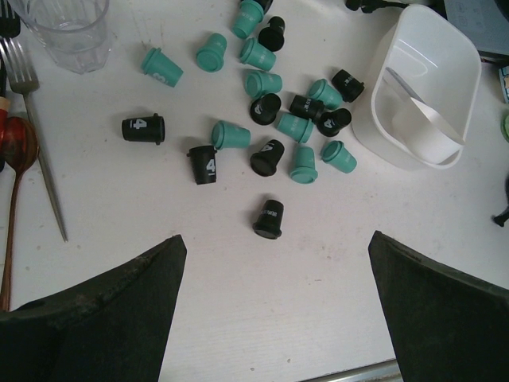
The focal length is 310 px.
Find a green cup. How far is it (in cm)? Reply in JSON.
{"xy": [336, 155], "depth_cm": 41.9}
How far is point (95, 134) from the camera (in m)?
0.36
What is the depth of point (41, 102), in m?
0.35
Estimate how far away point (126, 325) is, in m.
0.09
